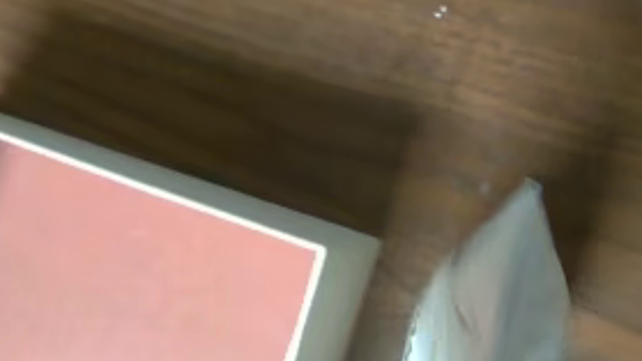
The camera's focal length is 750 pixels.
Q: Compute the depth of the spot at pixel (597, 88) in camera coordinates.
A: The distance from the camera to the spot at pixel (597, 88) is 28.0 cm.
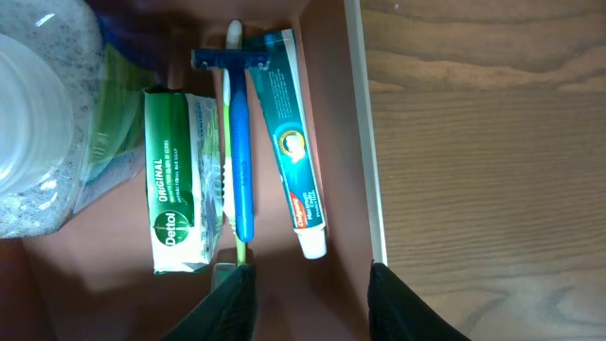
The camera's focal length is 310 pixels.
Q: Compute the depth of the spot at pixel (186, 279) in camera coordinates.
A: The distance from the camera to the spot at pixel (186, 279) is 20.7 cm.
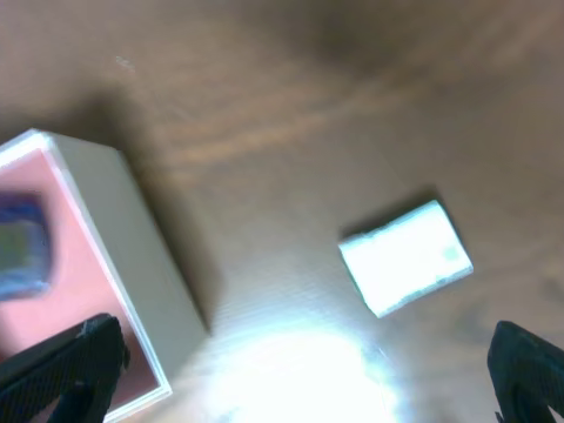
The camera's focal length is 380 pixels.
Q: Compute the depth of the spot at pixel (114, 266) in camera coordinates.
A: The distance from the camera to the spot at pixel (114, 266) is 25.5 cm.
